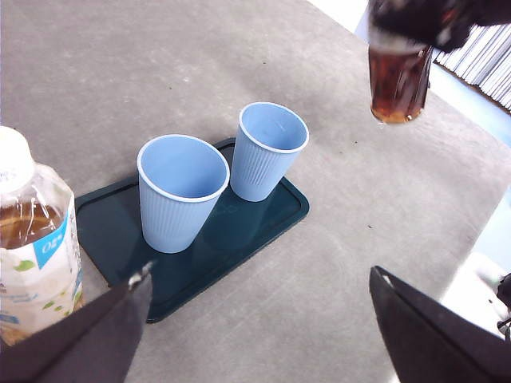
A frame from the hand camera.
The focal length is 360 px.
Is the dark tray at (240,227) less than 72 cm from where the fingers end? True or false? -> True
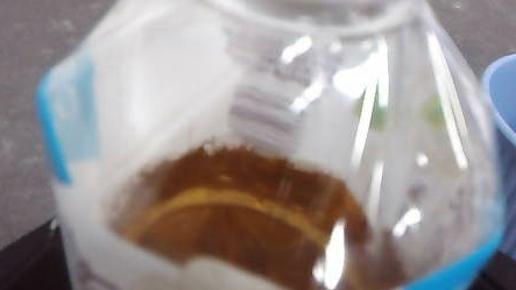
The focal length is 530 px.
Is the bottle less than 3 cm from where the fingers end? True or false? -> False
